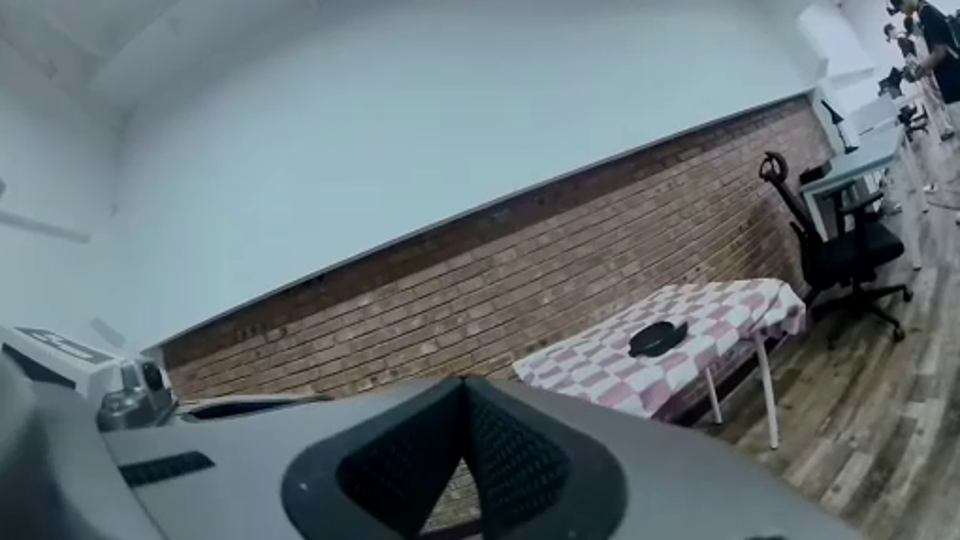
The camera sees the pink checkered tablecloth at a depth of 32.1 inches.
